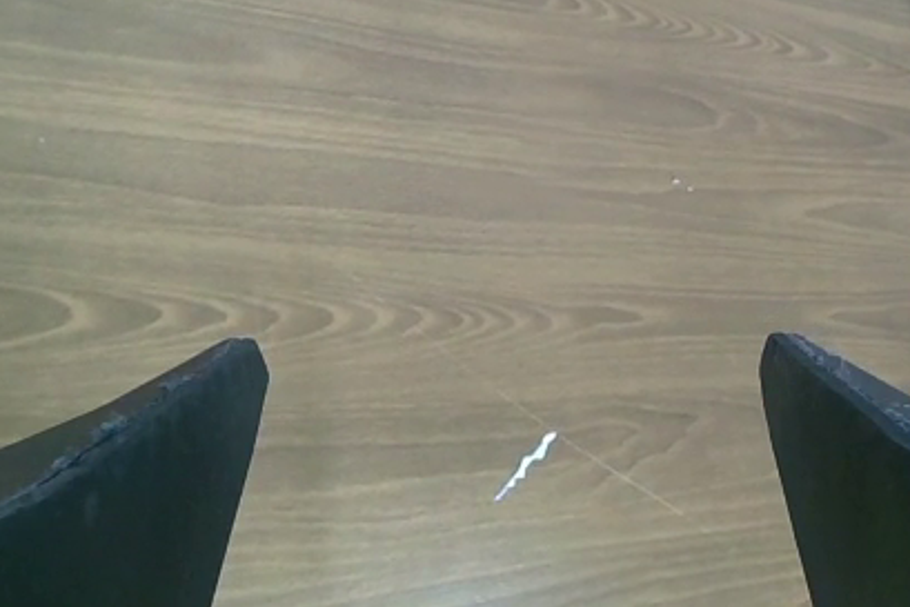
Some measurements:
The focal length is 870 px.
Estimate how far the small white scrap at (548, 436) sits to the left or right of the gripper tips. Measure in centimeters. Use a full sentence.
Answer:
The left/right displacement of the small white scrap at (548, 436) relative to the tool tip is 1.9 centimeters to the right.
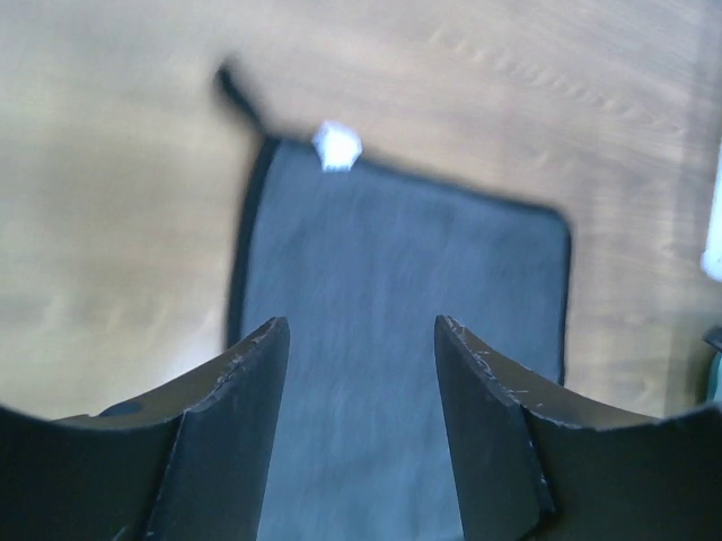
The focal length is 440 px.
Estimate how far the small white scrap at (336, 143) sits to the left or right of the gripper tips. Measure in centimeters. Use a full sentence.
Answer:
The left/right displacement of the small white scrap at (336, 143) relative to the tool tip is 1.5 centimeters to the left.
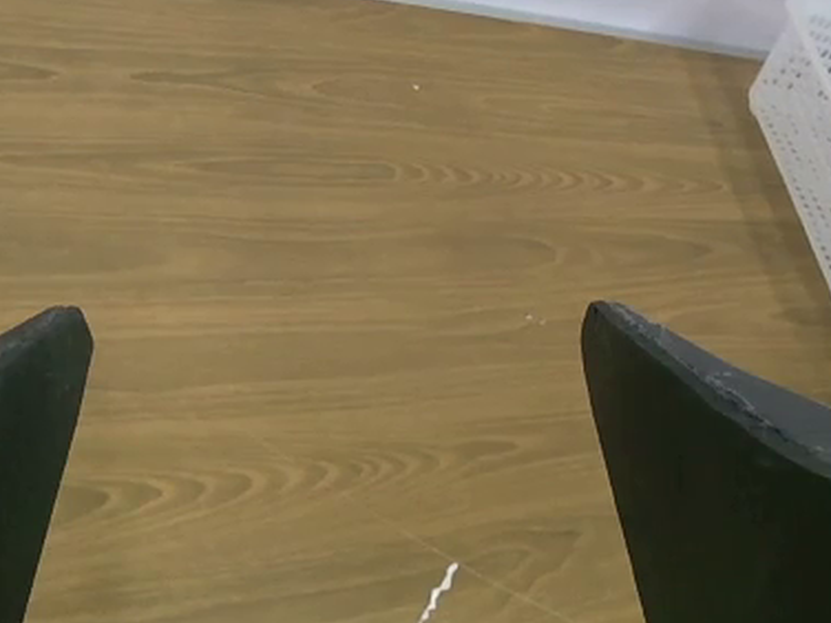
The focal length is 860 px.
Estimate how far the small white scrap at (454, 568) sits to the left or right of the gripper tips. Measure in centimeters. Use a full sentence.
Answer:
The left/right displacement of the small white scrap at (454, 568) relative to the tool tip is 6.6 centimeters to the right.
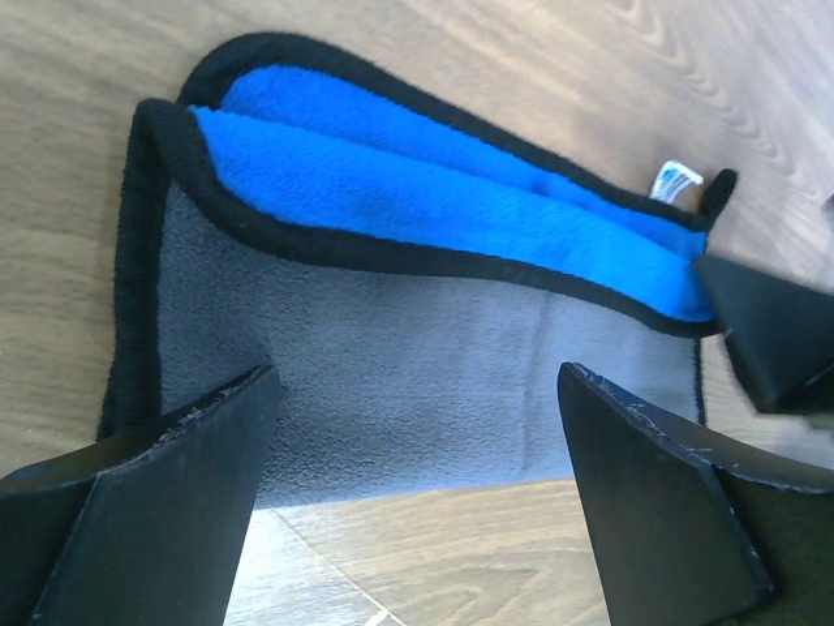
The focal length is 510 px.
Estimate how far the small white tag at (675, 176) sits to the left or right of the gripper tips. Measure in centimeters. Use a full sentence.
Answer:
The left/right displacement of the small white tag at (675, 176) relative to the tool tip is 13.6 centimeters to the right.
